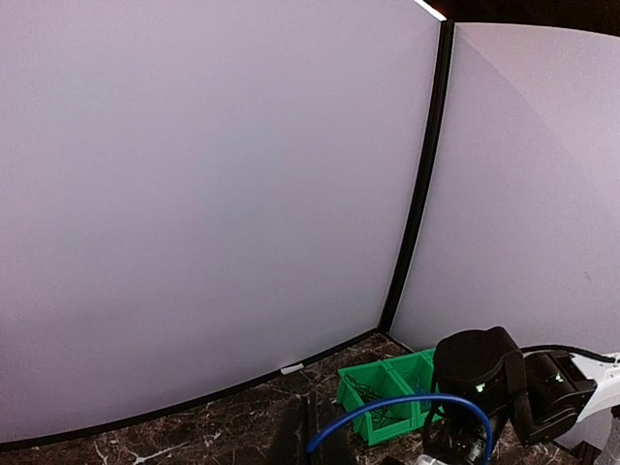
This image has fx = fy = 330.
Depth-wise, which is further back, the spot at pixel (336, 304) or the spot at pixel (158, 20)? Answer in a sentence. The spot at pixel (336, 304) is the more distant one.
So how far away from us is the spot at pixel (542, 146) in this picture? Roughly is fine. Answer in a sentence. It's roughly 61 centimetres from the lens.
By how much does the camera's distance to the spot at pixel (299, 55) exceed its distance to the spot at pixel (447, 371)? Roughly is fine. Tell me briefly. Close to 31 centimetres.
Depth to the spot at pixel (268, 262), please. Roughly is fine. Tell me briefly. Roughly 65 centimetres.
